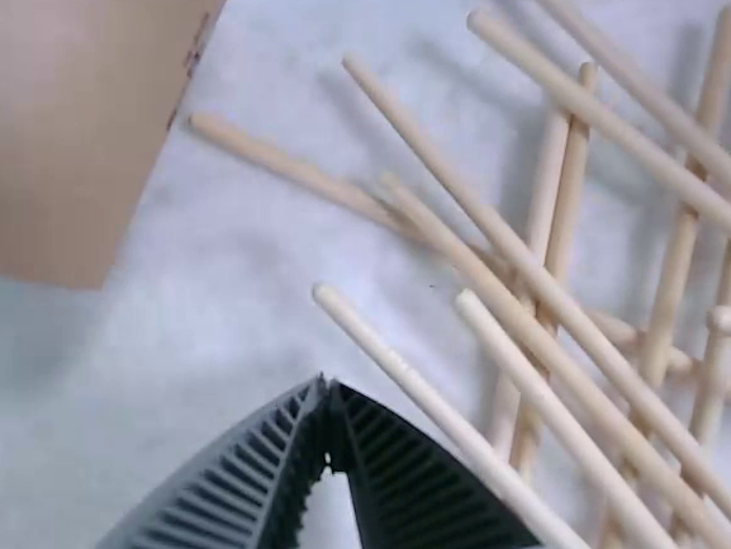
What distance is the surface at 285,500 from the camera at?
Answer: 9.5 centimetres.
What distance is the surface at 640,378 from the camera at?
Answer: 13.3 centimetres.
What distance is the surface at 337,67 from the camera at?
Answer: 16.1 centimetres.
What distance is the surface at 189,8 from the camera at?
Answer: 11.8 centimetres.
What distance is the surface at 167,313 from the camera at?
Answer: 14.8 centimetres.
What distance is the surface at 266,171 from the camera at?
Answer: 15.5 centimetres.
